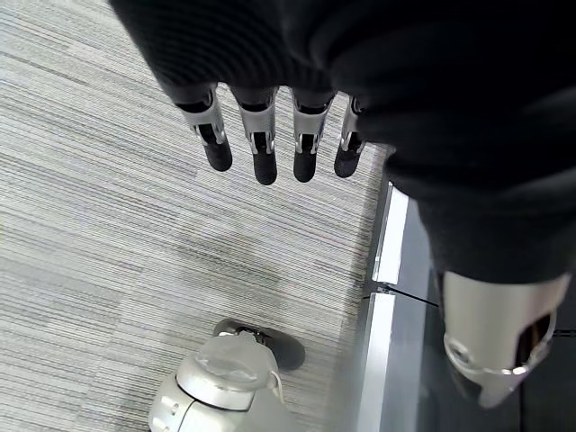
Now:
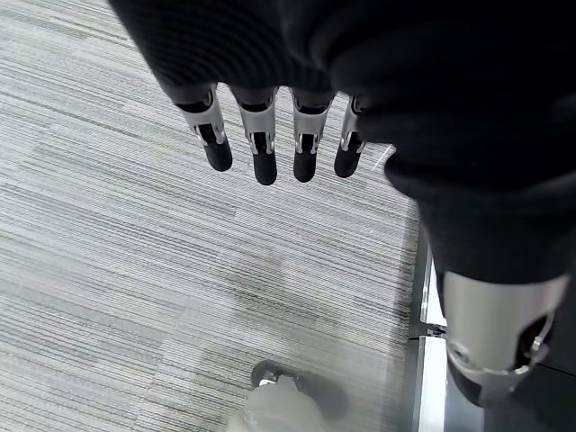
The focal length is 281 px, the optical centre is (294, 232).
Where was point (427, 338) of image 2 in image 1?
[377, 295]
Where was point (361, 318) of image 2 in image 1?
[320, 279]
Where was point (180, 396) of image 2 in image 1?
[140, 353]
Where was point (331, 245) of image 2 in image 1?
[295, 211]
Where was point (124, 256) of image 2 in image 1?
[73, 214]
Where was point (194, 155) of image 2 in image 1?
[150, 108]
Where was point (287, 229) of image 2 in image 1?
[251, 194]
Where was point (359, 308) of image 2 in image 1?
[318, 270]
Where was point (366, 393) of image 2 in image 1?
[321, 346]
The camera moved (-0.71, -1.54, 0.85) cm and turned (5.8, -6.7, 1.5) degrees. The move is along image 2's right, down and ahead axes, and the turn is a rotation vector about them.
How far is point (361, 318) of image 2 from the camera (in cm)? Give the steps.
Same point in image 1: (320, 279)
Lens distortion: small
Corrected for the turn = (320, 279) rotated by (-5.8, 6.7, -1.5) degrees = (356, 309)
Parallax in y = 309 - 318 = -9 px, too small to triangulate
Estimated depth ≈ 58.2 cm
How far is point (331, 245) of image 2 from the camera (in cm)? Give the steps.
Same point in image 1: (295, 211)
Lens distortion: small
Corrected for the turn = (295, 211) rotated by (-5.8, 6.7, -1.5) degrees = (328, 239)
Parallax in y = 239 - 245 = -6 px, too small to triangulate
Estimated depth ≈ 62.6 cm
